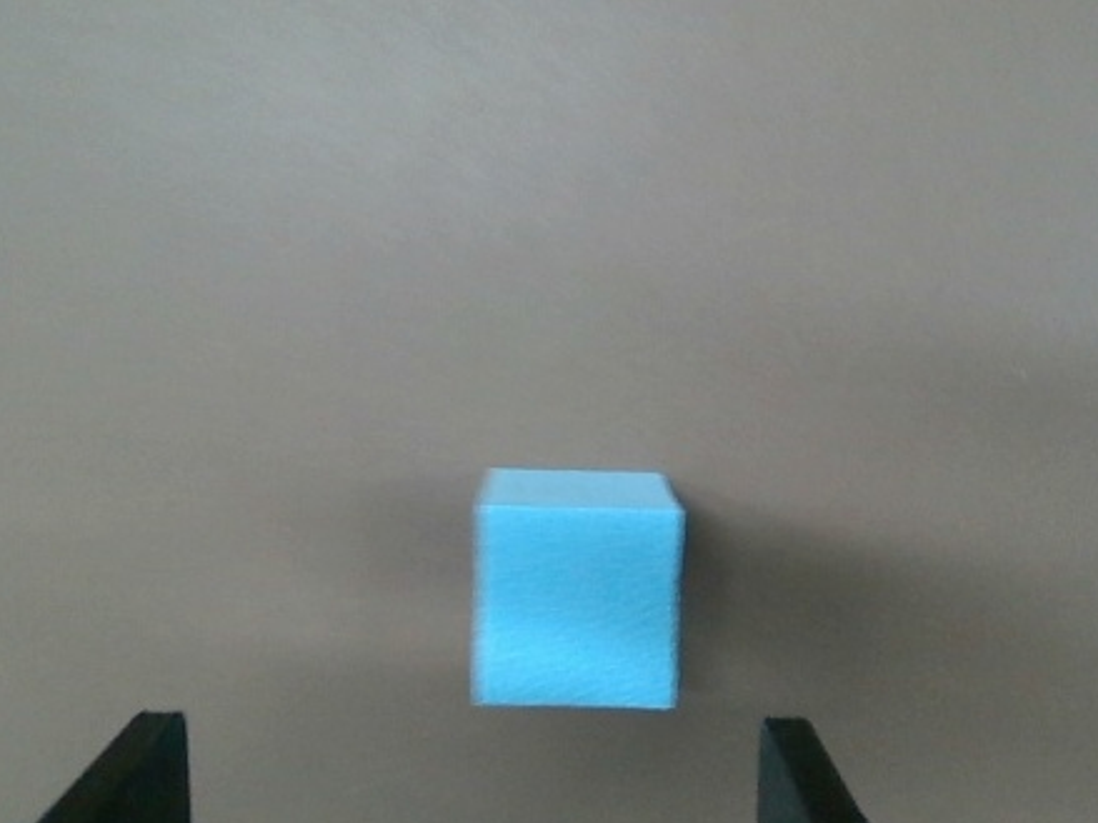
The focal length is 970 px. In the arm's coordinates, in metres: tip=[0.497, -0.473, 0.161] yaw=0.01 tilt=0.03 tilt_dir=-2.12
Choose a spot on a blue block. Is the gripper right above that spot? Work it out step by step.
Blue block: at (576, 546)
Going straight down, the gripper lands at: (509, 540)
Gap right in the picture ~ 0.019 m
Gap up in the picture ~ -0.002 m
Picture right, in the arm's axes = (cos(yaw), sin(yaw)) = (cos(0.01), sin(0.01)) = (1.000, 0.010)
Picture up, in the arm's axes = (-sin(yaw), cos(yaw)) = (-0.010, 1.000)
Move = gap right * picture right + gap up * picture up = 0.019 * (1.000, 0.010) + (-0.002) * (-0.010, 1.000) = (0.019, -0.002) m
Target = tip + move = (0.497, -0.473) + (0.019, -0.002) = (0.516, -0.475) m
Length of the move = sqrt(0.019**2 + (-0.002)**2) = 0.019 m
Lined up (within 0.02 m)? 0.019 < 0.02, so yes
